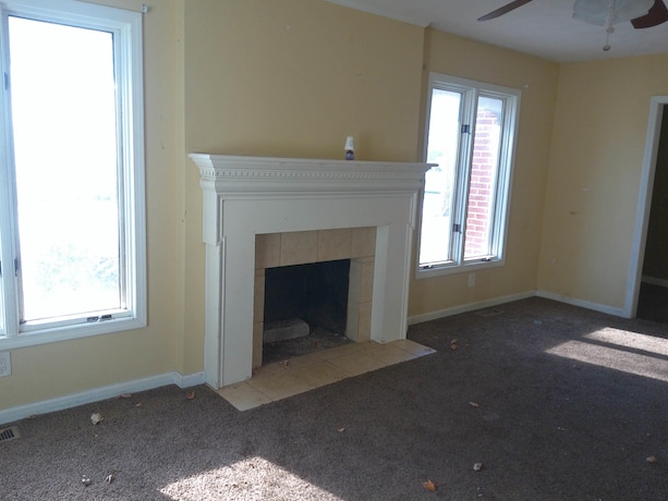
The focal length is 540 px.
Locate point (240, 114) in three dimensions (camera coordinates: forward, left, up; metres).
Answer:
(3.07, 0.54, 0.78)

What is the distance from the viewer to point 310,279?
13.5 feet

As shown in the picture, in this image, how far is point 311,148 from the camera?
135 inches

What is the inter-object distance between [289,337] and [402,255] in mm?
1032

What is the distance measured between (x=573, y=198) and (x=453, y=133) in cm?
162

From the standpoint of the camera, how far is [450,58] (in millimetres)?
4281

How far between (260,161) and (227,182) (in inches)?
8.9

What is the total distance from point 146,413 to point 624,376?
3.05 m

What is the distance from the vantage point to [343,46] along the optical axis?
3.48 meters

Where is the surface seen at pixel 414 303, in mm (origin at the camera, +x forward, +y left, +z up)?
(4523, -681, -446)

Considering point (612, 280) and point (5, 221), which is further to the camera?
point (612, 280)

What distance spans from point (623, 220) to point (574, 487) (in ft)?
11.1

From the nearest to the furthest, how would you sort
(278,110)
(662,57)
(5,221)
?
(5,221), (278,110), (662,57)

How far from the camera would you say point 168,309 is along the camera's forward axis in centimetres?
309

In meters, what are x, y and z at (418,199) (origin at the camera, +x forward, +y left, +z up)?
(4.22, -0.67, 0.40)

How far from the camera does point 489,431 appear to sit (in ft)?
9.13

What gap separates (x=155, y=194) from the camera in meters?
2.93

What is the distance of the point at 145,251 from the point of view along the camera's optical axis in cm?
294

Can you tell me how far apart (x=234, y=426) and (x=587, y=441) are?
1800mm

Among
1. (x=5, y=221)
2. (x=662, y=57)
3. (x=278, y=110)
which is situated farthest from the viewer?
(x=662, y=57)

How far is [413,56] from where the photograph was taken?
12.8 feet

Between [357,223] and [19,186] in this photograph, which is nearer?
[19,186]

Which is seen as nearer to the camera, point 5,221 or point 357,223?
point 5,221
